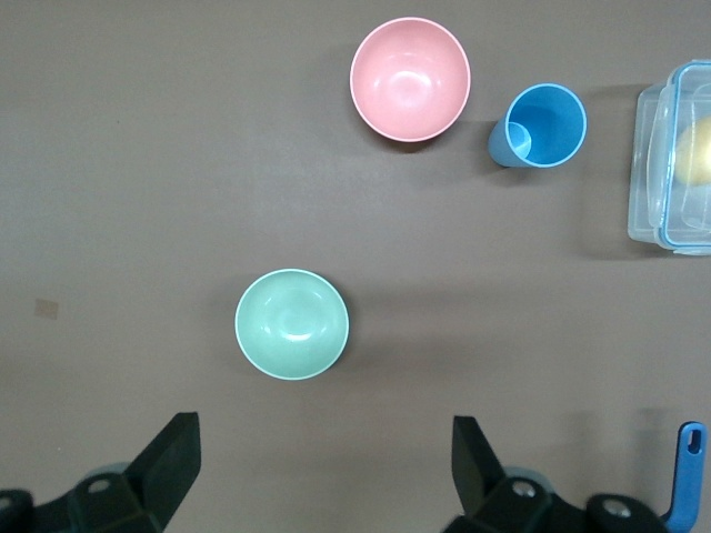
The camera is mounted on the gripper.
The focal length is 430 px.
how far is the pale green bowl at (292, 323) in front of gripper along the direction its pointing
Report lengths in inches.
Approx. 15.3 inches.
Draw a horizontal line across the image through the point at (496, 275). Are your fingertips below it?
Yes.
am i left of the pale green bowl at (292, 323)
No.
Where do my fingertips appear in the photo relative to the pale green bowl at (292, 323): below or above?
Below.
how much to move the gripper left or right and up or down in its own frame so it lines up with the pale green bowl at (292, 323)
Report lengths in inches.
2.8 inches left; 2.2 inches down.
